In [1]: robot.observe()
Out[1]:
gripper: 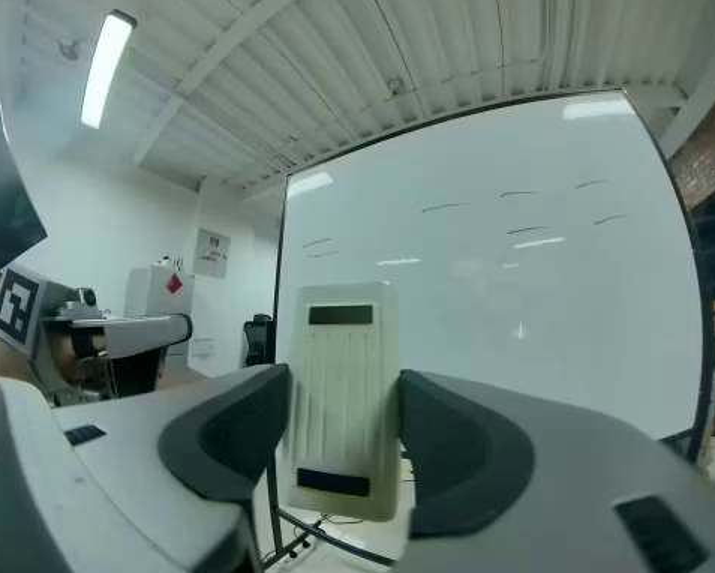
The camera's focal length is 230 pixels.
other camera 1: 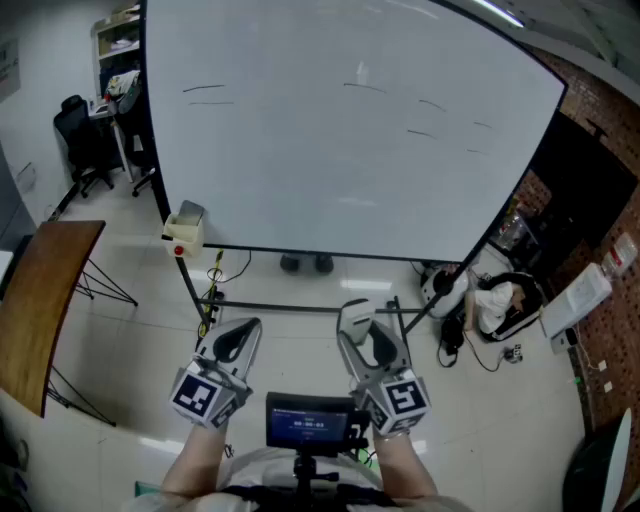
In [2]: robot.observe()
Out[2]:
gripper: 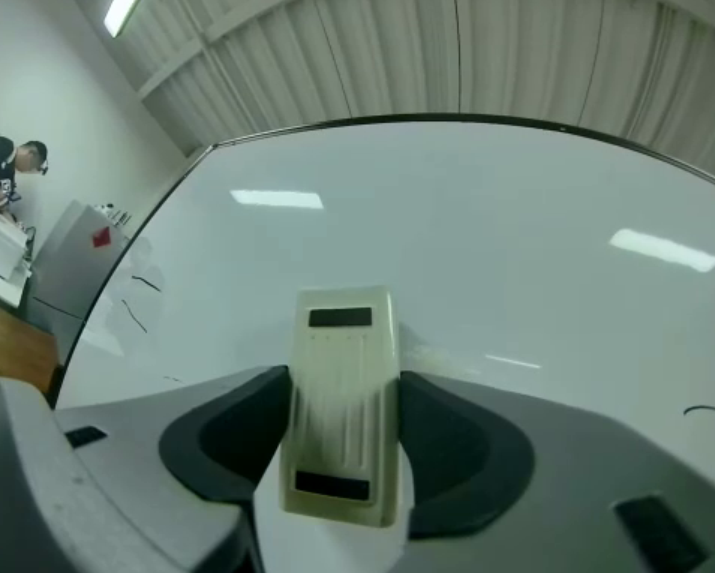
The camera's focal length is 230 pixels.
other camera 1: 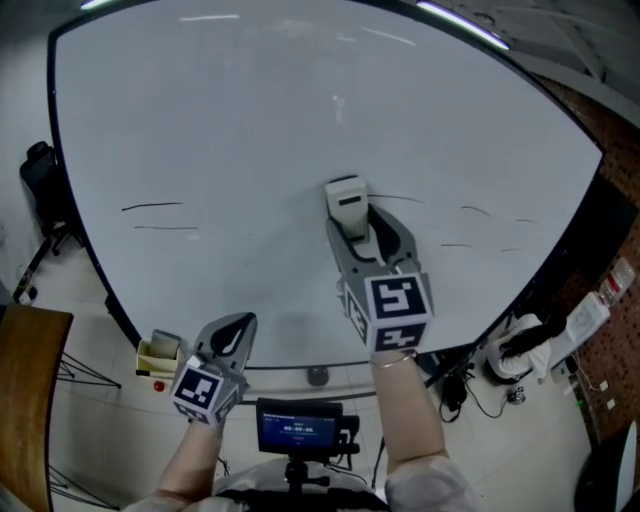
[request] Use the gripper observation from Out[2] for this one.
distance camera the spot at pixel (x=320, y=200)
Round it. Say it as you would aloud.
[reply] twenty centimetres
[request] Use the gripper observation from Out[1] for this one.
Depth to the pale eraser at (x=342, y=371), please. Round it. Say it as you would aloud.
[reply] ten centimetres
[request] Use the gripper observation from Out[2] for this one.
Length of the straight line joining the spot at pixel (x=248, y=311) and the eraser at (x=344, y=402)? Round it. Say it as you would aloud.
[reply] eleven centimetres
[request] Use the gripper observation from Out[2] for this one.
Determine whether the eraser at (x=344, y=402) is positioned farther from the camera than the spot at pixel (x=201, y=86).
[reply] no
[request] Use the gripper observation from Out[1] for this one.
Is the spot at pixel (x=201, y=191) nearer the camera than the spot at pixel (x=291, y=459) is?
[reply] no
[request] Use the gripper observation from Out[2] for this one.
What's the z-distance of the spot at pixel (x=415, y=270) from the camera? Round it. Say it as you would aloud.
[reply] fourteen centimetres
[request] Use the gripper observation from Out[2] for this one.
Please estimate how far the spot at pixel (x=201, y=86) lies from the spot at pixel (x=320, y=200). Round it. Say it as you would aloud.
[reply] two hundred twenty-two centimetres
